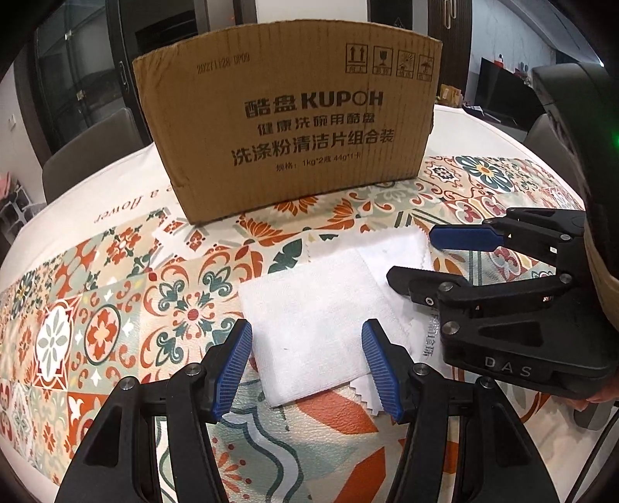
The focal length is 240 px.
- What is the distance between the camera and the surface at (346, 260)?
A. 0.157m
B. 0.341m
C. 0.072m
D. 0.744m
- A
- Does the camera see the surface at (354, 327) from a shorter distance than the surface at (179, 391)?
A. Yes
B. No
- B
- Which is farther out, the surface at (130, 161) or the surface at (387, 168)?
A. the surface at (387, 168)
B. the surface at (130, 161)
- B
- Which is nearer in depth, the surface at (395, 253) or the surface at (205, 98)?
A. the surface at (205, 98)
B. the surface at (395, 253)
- A
